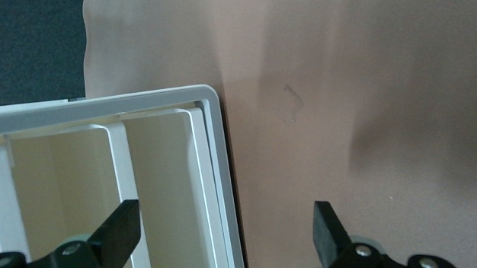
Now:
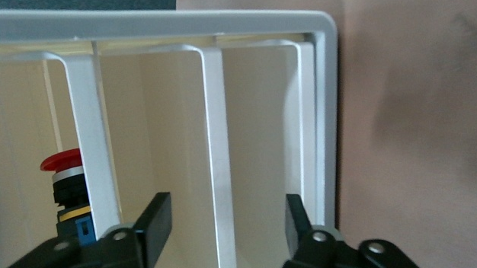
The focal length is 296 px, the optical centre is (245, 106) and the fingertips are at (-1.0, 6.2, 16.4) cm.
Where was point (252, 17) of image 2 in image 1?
[148, 96]
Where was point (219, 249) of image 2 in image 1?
out of view
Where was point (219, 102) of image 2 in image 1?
[126, 166]
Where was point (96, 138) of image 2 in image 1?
[11, 217]
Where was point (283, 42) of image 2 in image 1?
[177, 110]
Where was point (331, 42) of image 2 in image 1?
[215, 105]
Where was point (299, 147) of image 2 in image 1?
[204, 199]
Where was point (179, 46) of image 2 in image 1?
[86, 125]
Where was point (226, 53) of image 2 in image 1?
[131, 124]
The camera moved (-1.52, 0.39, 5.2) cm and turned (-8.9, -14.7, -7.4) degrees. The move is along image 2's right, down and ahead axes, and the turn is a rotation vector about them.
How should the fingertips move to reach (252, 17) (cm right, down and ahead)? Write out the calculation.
Same point in image 1: (148, 96)
Lens distortion: small
Corrected for the turn = (148, 96) rotated by (8.9, 14.7, 7.4) degrees = (231, 43)
Disparity in y = 43 - 17 = 26 px
Pixels from centre = 43 - 106 = -63 px
Depth = (focal length · move down - pixels from centre · move ahead) / disparity = (296 · 0.39 - (-63) · 5.2) / 26 = (115.44 - (-327.6)) / 26 = 443.04 / 26 = 17.0 cm
Right of the camera = (x - centre x) · depth / focal length = (252 - 245) · 17.0 / 296 = 0.4 cm
Down from the camera = (y - centre y) · depth / focal length = (17 - 106) · 17.0 / 296 = -5.1 cm
From the fingertips = (right, down, depth) - fingertips = (0.4, -5.1, 17.0) - (-1.0, 6.2, 16.4) = (1.4, -11.3, 0.6) cm
If I closed now, would that point be between the fingertips? no
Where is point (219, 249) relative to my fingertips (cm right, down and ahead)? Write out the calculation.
Same point in image 1: out of view, so can't triangulate
Estimated depth ≈ 19.2 cm
Right of the camera = (x - centre x) · depth / focal length = (219 - 245) · 19.2 / 296 = -1.7 cm
Down from the camera = (y - centre y) · depth / focal length = (249 - 106) · 19.2 / 296 = 9.3 cm
From the fingertips = (right, down, depth) - fingertips = (-1.7, 9.3, 19.2) - (-1.0, 6.2, 16.4) = (-0.7, 3.1, 2.8) cm
If I closed now, would that point be between the fingertips? no
